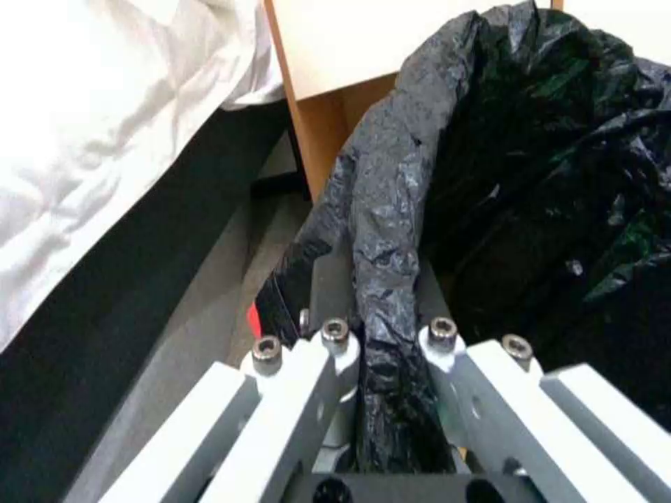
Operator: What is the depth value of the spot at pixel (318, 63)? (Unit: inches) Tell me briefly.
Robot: 20.3 in or so.
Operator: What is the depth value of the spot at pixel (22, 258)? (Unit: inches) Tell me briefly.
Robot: 8.4 in, roughly.
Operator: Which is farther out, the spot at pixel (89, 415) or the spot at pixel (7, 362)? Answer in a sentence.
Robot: The spot at pixel (89, 415) is deeper.
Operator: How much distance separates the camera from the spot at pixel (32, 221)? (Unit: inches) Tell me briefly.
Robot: Around 8.5 in.
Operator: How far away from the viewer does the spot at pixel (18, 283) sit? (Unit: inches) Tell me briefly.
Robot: Close to 8.2 in.
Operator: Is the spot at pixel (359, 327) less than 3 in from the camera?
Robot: Nope
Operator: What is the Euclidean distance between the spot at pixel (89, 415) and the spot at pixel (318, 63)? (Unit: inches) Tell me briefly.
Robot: Approximately 17.0 in.
